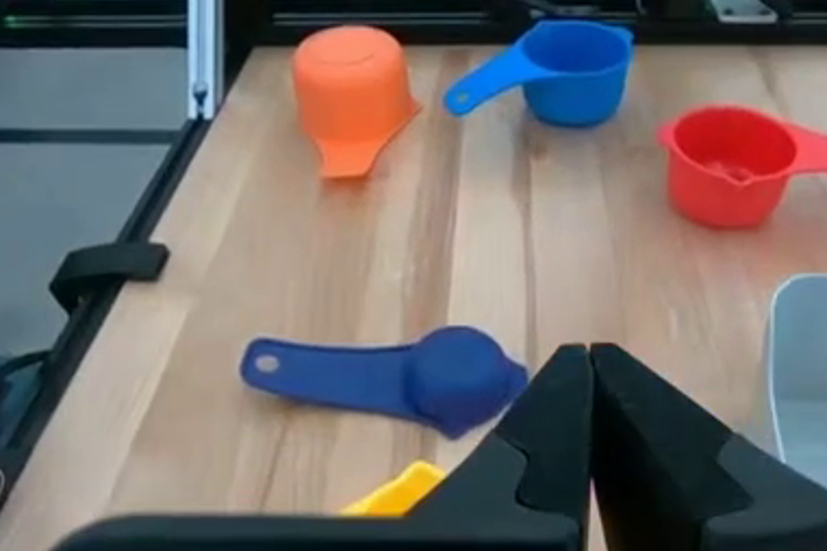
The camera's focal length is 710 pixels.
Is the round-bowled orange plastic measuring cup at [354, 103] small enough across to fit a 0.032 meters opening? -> no
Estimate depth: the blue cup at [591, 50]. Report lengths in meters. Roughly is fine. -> 0.51 meters
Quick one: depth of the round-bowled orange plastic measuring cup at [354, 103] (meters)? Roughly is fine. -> 0.46 meters
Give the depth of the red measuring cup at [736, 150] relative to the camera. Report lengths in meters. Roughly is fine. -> 0.43 meters
